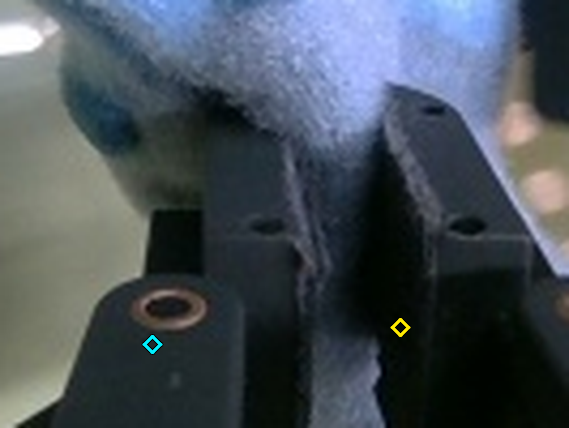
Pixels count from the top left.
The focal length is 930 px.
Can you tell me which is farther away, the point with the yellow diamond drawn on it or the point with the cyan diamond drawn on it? the point with the yellow diamond drawn on it
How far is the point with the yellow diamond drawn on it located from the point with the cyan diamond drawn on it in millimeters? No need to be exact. 31 mm
